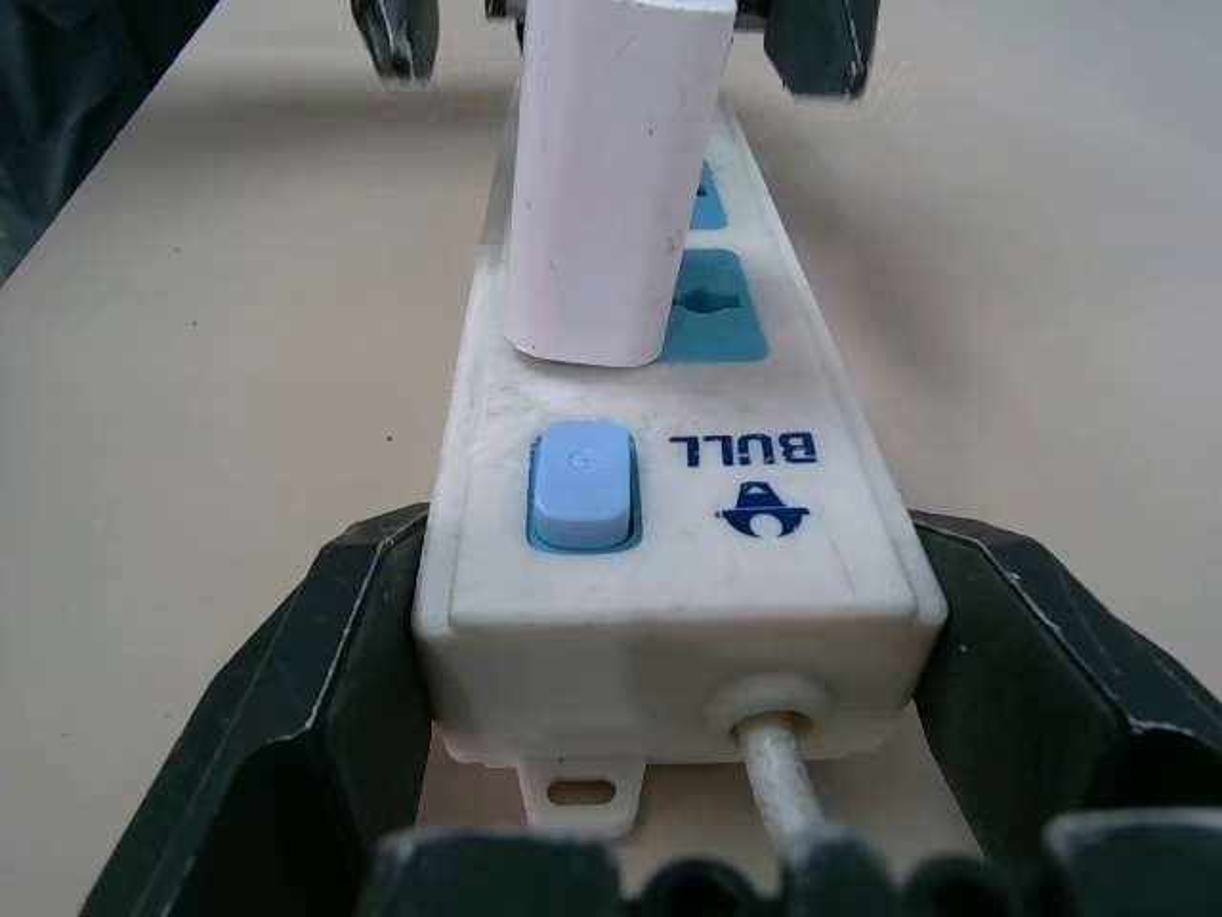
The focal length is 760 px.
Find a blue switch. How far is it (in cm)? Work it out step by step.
Position in the image: (583, 457)
Edge pixels: (533, 485), (631, 485)
Apparent size = 631 − 533 = 98 px
True size ≈ 1.1 cm
Distance from the camera = focal length × true size ÷ apparent size = 760 × 1.1 ÷ 98 = 8.5 cm
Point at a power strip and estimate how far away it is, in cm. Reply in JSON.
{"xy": [770, 587], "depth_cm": 7.7}
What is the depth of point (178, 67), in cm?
28.8
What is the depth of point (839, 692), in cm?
8.1
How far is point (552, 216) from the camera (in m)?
0.089
